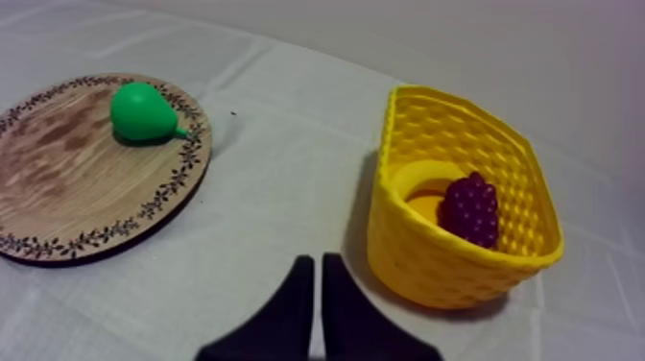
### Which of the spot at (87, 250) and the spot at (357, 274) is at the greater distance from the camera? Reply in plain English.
The spot at (357, 274) is further away.

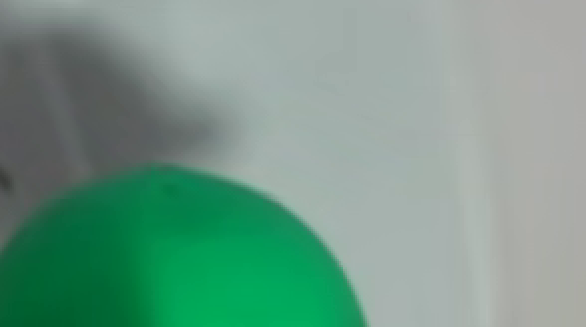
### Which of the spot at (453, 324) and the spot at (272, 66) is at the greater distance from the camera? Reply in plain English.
The spot at (453, 324) is further away.

